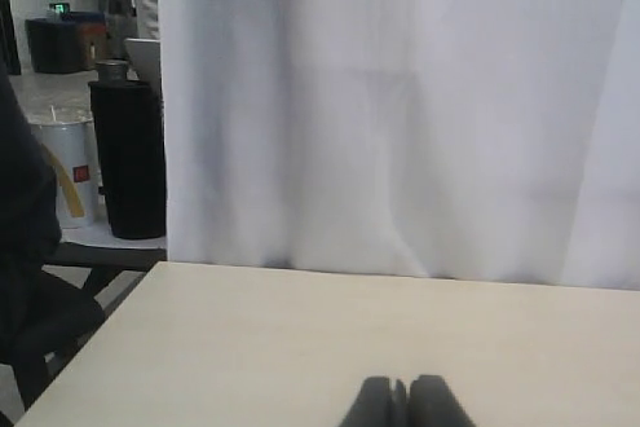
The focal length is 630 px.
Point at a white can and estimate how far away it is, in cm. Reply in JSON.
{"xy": [61, 128], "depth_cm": 82.1}
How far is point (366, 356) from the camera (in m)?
0.538
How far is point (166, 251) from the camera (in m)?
0.685
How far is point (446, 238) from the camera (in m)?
0.671
